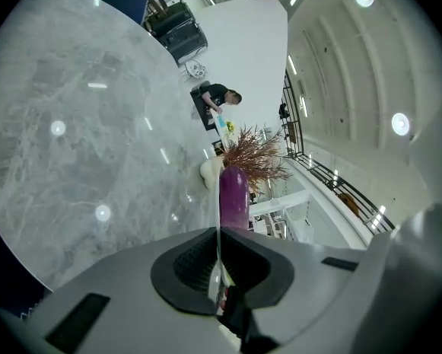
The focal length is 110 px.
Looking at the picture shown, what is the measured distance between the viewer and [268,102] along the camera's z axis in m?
2.593

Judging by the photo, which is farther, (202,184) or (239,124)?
(239,124)

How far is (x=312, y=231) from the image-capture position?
1.912 m

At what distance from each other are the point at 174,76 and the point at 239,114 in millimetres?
2762

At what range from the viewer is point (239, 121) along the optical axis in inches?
112.29

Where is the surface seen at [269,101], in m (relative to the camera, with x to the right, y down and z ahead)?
(1.302, -1.972, 2.580)

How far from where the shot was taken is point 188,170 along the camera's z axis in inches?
11.93

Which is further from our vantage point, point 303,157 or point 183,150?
point 303,157

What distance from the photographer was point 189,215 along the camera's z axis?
0.808ft

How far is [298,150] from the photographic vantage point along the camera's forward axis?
4654 mm

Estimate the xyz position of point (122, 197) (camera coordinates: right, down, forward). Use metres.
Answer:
(-0.119, 0.026, 0.113)

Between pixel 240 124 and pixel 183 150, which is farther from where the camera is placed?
pixel 240 124

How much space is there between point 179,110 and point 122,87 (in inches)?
8.71

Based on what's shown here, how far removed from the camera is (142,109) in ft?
0.566

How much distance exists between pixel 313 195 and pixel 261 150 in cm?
338.6

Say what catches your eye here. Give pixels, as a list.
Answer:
- eggplant (234, 194)
- plate (218, 240)

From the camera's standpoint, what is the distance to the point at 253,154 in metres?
0.310

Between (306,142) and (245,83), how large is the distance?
5509 mm
